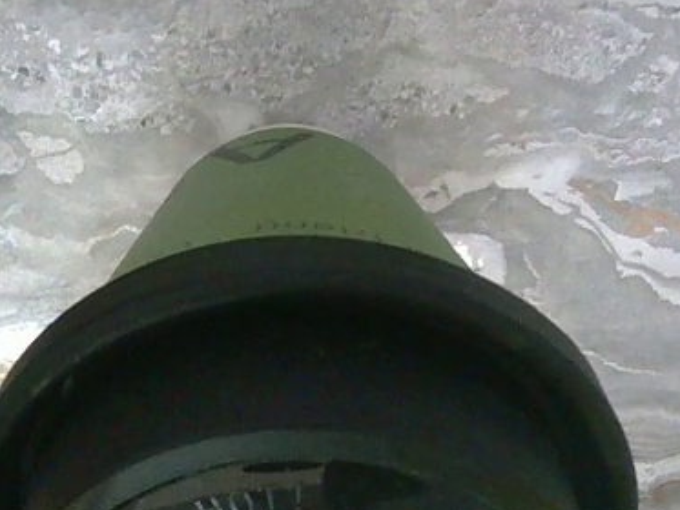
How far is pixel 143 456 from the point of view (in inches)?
2.60

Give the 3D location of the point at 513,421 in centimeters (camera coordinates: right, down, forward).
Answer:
(1.8, 1.8, 7.7)

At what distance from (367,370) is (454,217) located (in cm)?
12.8

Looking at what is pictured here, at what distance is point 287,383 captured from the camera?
69mm

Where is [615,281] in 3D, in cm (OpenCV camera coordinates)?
(7.8, 0.8, 20.8)

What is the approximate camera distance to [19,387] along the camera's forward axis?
0.253 ft

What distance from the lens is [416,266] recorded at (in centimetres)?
7.7

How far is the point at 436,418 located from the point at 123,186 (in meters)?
0.135

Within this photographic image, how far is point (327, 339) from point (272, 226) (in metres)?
0.022

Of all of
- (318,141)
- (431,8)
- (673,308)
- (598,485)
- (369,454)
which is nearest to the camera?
(369,454)

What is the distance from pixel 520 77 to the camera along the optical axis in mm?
181

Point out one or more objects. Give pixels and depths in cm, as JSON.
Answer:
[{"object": "takeout coffee", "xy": [288, 215], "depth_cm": 9.5}]

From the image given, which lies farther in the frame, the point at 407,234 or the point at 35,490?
the point at 407,234

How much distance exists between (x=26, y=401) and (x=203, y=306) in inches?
0.93

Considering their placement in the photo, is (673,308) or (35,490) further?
(673,308)

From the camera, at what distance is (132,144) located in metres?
0.179

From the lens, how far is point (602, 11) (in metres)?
0.176

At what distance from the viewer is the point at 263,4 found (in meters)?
0.167
